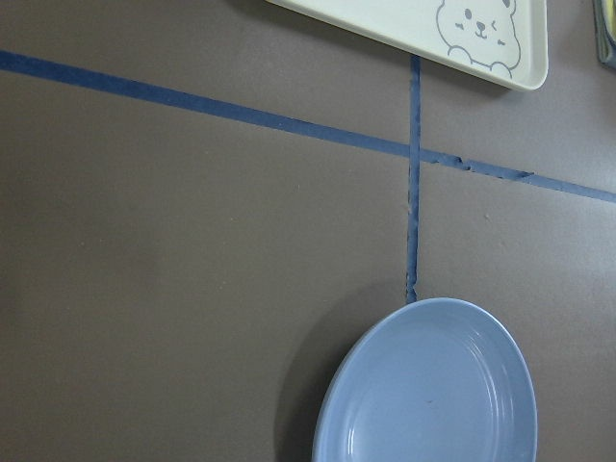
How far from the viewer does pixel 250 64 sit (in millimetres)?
284

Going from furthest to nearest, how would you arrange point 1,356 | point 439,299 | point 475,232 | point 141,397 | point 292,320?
point 475,232, point 439,299, point 292,320, point 141,397, point 1,356

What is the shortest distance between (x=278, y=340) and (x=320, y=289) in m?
0.043

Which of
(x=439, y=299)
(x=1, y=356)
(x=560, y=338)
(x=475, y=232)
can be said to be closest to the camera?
(x=1, y=356)

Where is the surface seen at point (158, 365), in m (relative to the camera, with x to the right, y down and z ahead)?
(-0.082, 0.072, 0.246)

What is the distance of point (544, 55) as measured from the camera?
1.350 feet

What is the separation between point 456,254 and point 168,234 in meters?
0.224

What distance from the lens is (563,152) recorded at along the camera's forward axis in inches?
17.06

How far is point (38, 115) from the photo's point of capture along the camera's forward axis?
0.227 metres

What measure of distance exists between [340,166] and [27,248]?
0.192 metres

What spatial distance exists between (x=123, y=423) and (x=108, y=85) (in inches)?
7.15

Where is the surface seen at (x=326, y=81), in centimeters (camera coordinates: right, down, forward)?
(1.3, -10.6, 31.0)

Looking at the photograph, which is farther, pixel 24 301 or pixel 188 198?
pixel 188 198

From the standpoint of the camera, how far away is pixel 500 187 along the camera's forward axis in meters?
0.388

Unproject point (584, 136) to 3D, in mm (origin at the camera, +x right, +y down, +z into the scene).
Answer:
(279, -99, 452)

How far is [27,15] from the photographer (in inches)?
8.95

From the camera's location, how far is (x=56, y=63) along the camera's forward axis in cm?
23.2

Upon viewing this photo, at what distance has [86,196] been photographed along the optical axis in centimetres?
23.5

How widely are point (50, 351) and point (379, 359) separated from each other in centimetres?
19.8

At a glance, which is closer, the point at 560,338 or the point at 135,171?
the point at 135,171

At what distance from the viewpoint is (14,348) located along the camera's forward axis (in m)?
0.215

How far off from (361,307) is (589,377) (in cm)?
27.5

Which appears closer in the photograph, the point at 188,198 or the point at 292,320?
the point at 188,198
